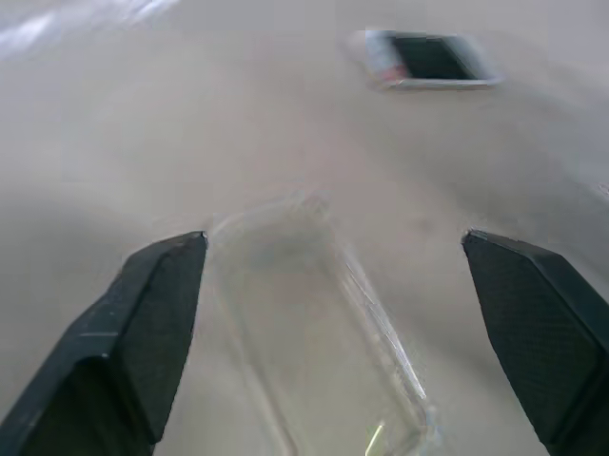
the point at [530, 305]–the point at [483, 285] distance (millimeters): 20
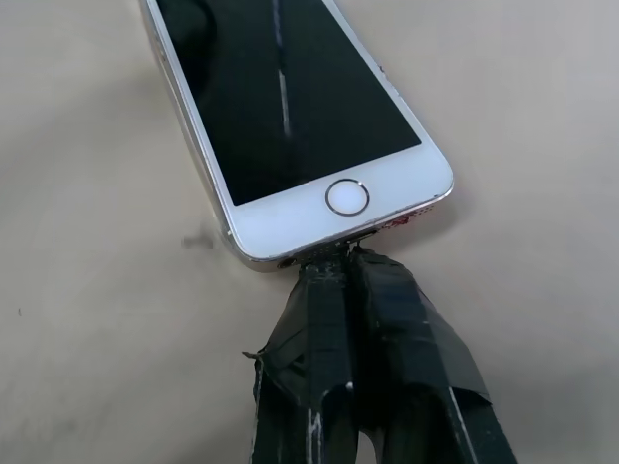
the point at [49, 310]–the point at [114, 414] distance (millimeters): 30
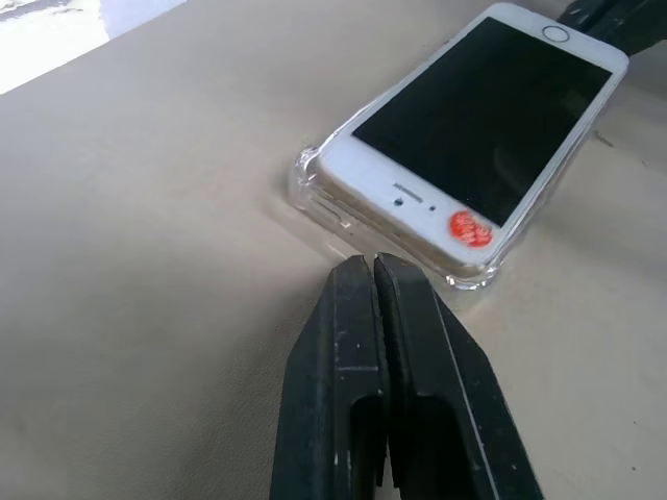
the point at [115, 430]–the point at [486, 225] distance (millimeters): 95
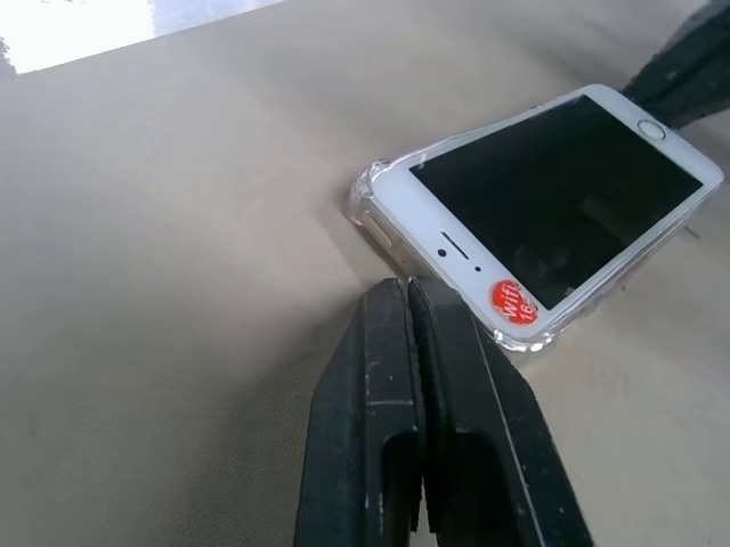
the point at [568, 362]–the point at [634, 296] distance (millimeters): 35
